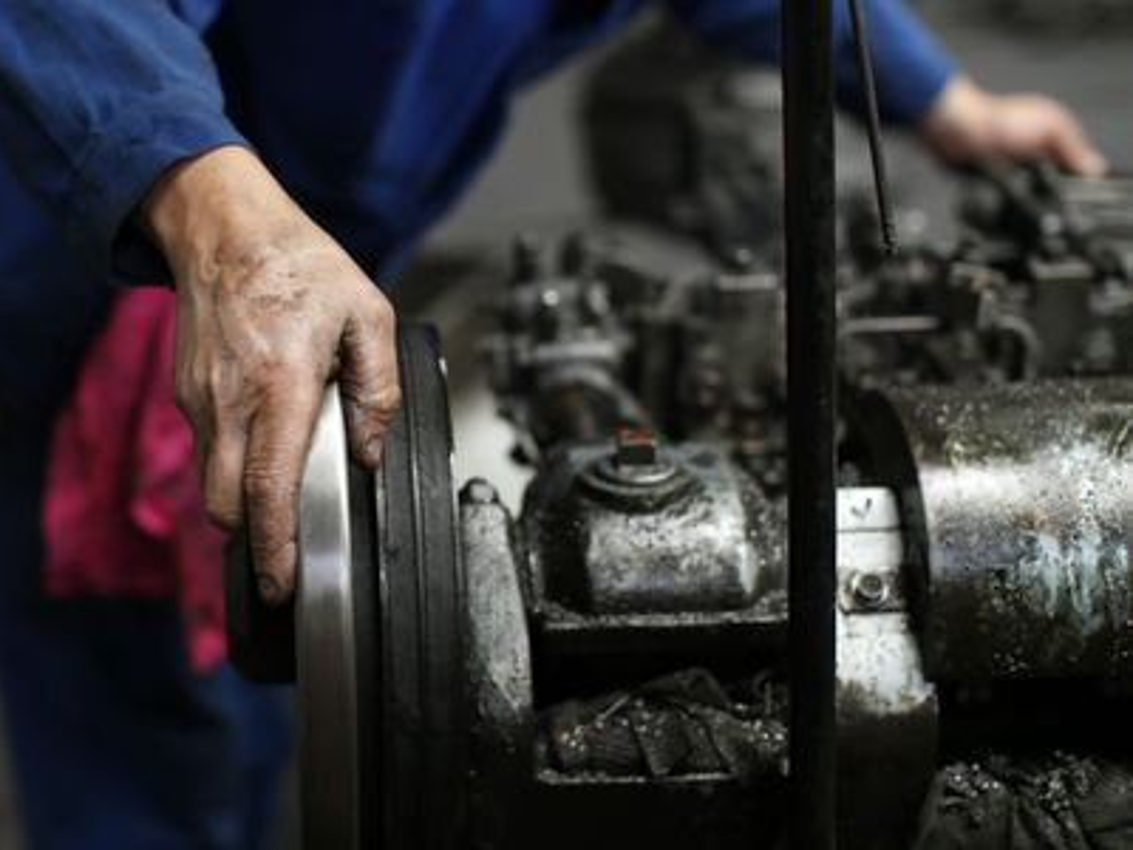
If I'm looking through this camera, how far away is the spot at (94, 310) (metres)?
1.383 metres.
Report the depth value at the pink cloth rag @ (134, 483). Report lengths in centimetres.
138.8 centimetres.
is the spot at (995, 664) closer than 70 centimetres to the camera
No.
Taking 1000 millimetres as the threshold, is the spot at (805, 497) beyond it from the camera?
No.
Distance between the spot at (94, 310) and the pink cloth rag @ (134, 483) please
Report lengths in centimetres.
8.9 centimetres.
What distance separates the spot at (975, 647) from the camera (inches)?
36.1 inches.
